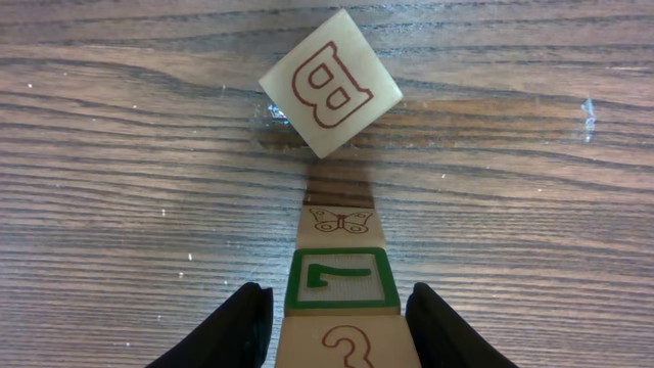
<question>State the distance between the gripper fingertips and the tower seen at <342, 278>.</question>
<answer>Looks like 1.0 cm.</answer>
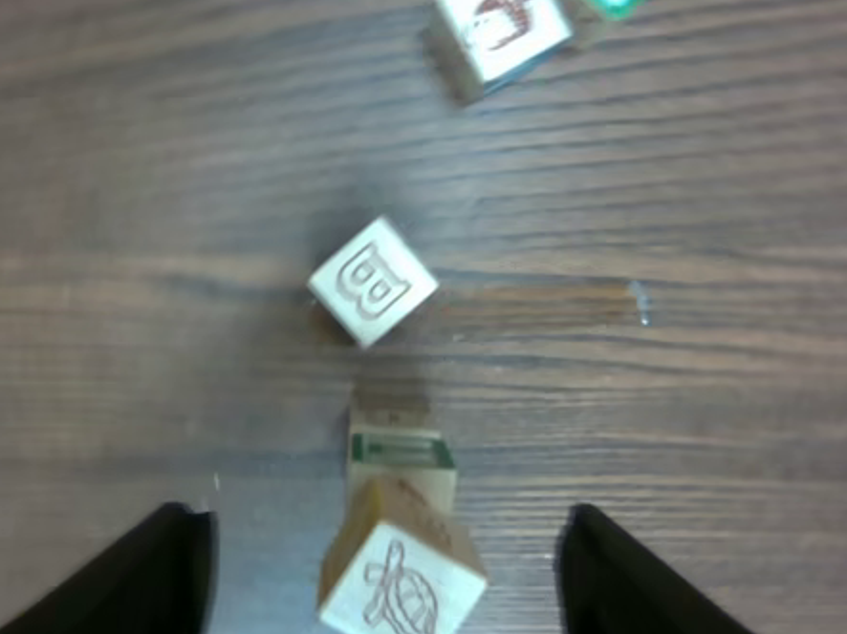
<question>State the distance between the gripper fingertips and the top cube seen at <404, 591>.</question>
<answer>Looks like 5.7 cm.</answer>
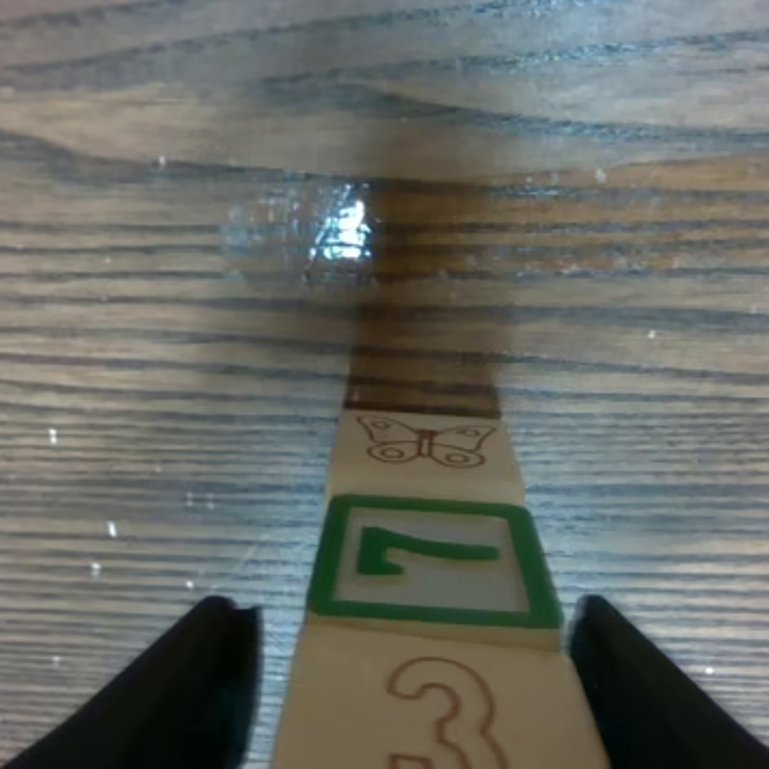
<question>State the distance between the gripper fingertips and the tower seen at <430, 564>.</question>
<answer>Looks like 1.5 cm.</answer>
